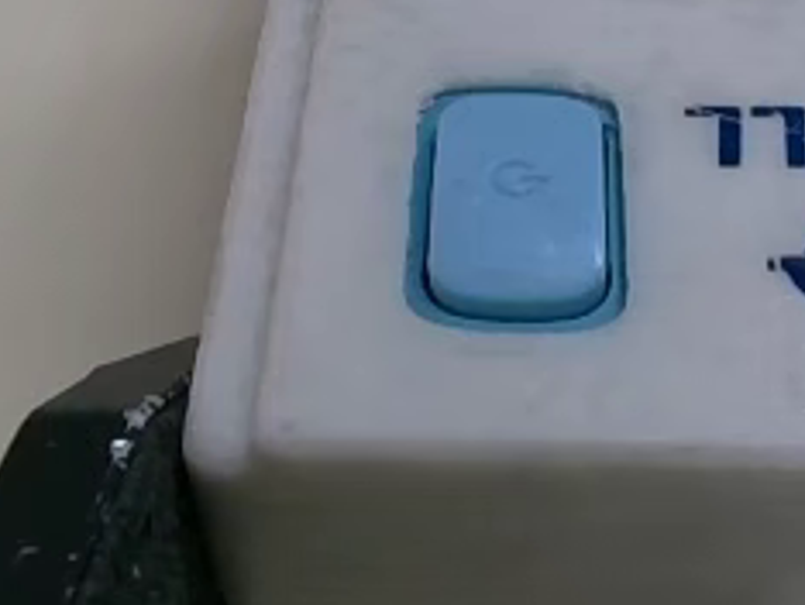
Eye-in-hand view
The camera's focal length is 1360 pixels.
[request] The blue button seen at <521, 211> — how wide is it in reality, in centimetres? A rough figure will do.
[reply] 1 cm.
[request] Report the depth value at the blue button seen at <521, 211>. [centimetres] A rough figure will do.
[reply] 8 cm.
